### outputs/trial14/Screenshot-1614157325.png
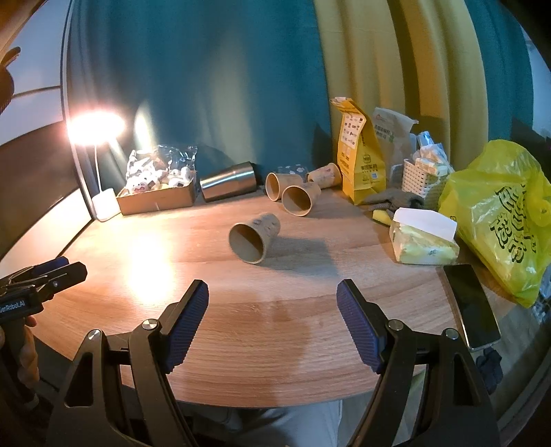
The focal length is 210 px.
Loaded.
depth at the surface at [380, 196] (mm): 413
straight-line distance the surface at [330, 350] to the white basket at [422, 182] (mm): 391
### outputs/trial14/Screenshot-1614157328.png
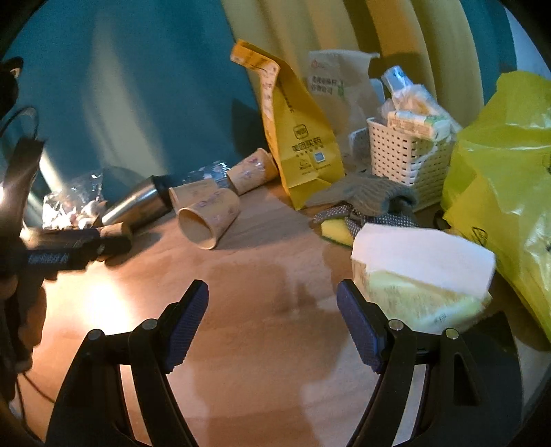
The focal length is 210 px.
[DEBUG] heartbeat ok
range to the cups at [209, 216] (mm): 272
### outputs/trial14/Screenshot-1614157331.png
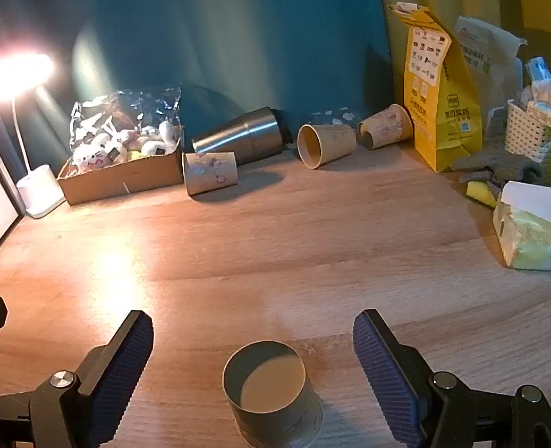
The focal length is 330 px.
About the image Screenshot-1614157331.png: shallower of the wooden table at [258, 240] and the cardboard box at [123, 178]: wooden table
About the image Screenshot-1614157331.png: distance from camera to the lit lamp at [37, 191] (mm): 553
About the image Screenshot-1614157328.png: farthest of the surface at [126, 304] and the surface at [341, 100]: surface at [341, 100]
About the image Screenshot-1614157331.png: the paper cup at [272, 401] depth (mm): 172
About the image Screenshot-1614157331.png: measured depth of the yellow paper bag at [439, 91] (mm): 398
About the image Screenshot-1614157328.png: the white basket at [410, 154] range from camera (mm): 198
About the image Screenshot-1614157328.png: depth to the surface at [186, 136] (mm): 394
